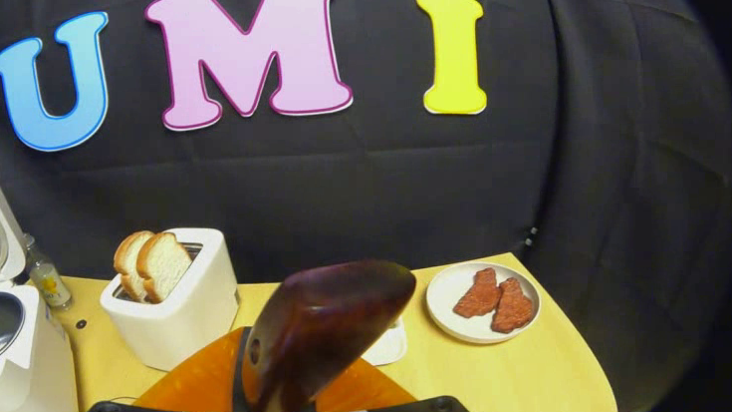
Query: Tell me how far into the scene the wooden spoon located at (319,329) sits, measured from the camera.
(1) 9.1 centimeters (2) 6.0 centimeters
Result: (2) 6.0 centimeters
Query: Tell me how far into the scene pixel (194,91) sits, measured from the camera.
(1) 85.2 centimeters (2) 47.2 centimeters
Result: (2) 47.2 centimeters
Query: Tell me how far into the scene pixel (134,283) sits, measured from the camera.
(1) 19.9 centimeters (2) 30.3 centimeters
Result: (2) 30.3 centimeters
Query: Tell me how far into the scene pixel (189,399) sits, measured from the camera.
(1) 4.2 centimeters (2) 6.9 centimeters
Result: (2) 6.9 centimeters
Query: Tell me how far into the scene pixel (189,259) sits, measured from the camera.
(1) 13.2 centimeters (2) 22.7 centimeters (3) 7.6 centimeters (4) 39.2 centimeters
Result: (4) 39.2 centimeters
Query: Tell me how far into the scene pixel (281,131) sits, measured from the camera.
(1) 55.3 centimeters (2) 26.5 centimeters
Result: (1) 55.3 centimeters
